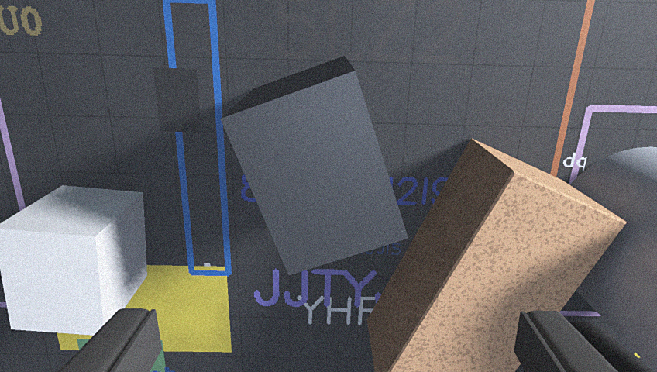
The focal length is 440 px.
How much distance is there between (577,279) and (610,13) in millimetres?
116

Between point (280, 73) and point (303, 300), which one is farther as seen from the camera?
point (303, 300)

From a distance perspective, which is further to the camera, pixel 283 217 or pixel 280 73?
pixel 280 73

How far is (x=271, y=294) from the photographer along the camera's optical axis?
23.7cm

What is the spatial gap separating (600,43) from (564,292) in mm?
111

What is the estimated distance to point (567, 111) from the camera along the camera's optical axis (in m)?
0.20

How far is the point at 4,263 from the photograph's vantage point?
6.87 inches

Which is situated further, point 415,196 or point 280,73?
point 415,196

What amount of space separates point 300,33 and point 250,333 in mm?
163

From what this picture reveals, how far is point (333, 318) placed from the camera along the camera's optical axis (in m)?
0.24

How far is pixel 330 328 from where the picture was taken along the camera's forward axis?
0.806 feet

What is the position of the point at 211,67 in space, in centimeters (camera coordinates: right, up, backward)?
(-5.2, 5.3, -19.6)

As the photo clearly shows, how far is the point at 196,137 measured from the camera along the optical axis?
0.21m

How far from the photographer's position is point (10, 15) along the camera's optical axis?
18.7 centimetres

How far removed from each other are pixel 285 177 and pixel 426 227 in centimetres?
10.0

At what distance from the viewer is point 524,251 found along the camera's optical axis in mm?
172

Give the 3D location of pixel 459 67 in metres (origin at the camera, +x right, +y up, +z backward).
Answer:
(0.059, 0.054, -0.197)

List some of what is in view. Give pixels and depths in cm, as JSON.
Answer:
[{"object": "box", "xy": [486, 266], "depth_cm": 17.4}, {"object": "block", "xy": [315, 166], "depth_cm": 14.0}]
